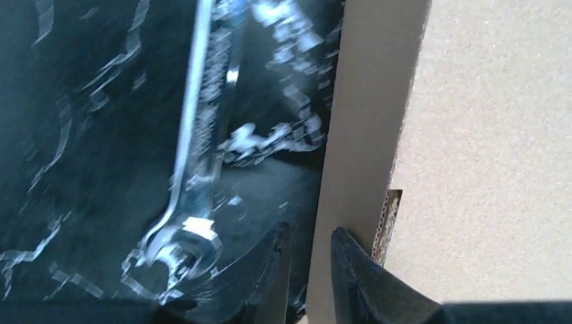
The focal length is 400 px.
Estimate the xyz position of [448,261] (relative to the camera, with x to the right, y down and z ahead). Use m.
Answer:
(0.074, 0.045, 0.173)

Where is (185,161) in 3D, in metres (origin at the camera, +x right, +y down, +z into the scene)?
(-0.040, 0.000, 0.163)

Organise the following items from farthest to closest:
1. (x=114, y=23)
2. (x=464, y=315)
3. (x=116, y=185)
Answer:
(x=116, y=185) → (x=114, y=23) → (x=464, y=315)

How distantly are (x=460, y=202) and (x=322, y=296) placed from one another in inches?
2.99

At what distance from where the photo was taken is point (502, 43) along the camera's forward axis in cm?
14.0

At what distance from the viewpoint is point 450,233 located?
0.549 ft

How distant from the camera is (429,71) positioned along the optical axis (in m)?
0.14

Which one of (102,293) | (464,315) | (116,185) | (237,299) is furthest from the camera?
(102,293)

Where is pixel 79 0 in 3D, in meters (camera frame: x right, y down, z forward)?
(-0.064, -0.050, 0.130)

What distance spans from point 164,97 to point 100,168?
0.04m

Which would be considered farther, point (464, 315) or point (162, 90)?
point (162, 90)

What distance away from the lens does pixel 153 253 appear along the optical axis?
0.605 ft

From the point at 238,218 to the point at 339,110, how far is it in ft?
0.23

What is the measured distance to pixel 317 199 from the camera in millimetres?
183

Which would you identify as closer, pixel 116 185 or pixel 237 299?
pixel 237 299

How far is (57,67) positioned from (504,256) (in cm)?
19.7

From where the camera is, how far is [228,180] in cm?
17.1

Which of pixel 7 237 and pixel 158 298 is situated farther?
pixel 158 298

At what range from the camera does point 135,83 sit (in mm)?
145

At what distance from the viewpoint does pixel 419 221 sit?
16.4 centimetres

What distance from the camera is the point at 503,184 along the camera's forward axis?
16.1cm

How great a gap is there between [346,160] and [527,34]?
80 mm
